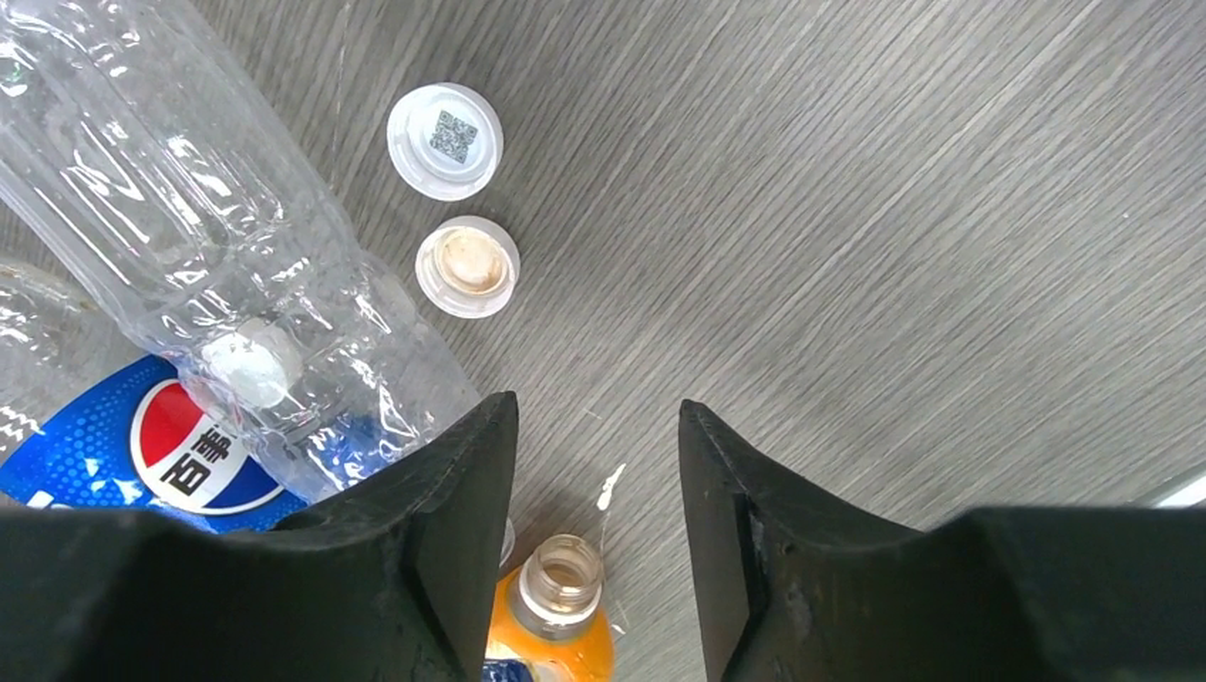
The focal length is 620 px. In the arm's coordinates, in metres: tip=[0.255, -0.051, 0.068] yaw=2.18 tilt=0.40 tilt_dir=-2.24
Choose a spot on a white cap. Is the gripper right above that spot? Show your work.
White cap: at (441, 128)
Going straight down, the gripper lands at: (618, 308)
Offset right in the image ≈ -0.052 m
Offset up in the image ≈ 0.055 m
Image right, in the arm's axes = (cos(yaw), sin(yaw)) = (cos(2.18), sin(2.18)) = (-0.572, 0.820)
Image up, in the arm's axes = (-sin(yaw), cos(yaw)) = (-0.820, -0.572)
Move = offset right * image right + offset up * image up = -0.052 * (-0.572, 0.820) + 0.055 * (-0.820, -0.572) = (-0.015, -0.074) m
Target = tip + move = (0.255, -0.051) + (-0.015, -0.074) = (0.240, -0.125) m
Distance to move = sqrt((-0.015)^2 + (-0.074)^2) = 0.076 m
Lined up (within 0.02 m)? 0.076 >= 0.02, so no
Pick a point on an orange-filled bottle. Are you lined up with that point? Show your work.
Orange-filled bottle: at (551, 632)
Going straight down, the gripper lands at: (618, 308)
Offset right in the image ≈ -0.019 m
Offset up in the image ≈ -0.114 m
Image right, in the arm's axes = (cos(yaw), sin(yaw)) = (cos(2.18), sin(2.18)) = (-0.572, 0.820)
Image up, in the arm's axes = (-sin(yaw), cos(yaw)) = (-0.820, -0.572)
Move = offset right * image right + offset up * image up = -0.019 * (-0.572, 0.820) + (-0.114) * (-0.820, -0.572) = (0.104, 0.050) m
Target = tip + move = (0.255, -0.051) + (0.104, 0.050) = (0.359, -0.001) m
Distance to move = sqrt(0.104^2 + 0.050^2) = 0.115 m
Lined up (within 0.02 m)? 0.115 >= 0.02, so no
